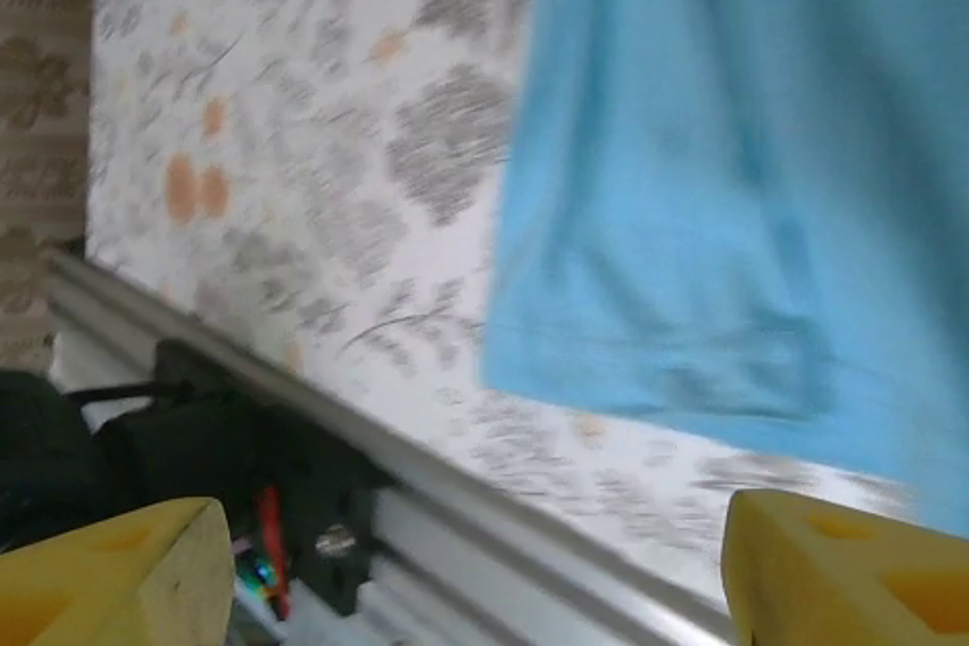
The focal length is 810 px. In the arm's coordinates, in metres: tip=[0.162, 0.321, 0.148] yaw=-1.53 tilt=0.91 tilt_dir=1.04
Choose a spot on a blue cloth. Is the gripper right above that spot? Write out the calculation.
Blue cloth: pixel (814, 214)
Going straight down, the gripper lands at: (902, 374)
Offset right in the image ≈ -0.018 m
Offset up in the image ≈ 0.037 m
Image right, in the arm's axes = (cos(yaw), sin(yaw)) = (cos(-1.53), sin(-1.53)) = (0.041, -0.999)
Image up, in the arm's axes = (-sin(yaw), cos(yaw)) = (0.999, 0.041)
Move = offset right × image right + offset up × image up = -0.018 × (0.041, -0.999) + 0.037 × (0.999, 0.041) = (0.036, 0.019) m
Target = tip + move = (0.162, 0.321) + (0.036, 0.019) = (0.198, 0.340) m
Length of the move = √(0.036² + 0.019²) = 0.041 m
Lined up (within 0.02 m)? 0.041 ≥ 0.02, so no
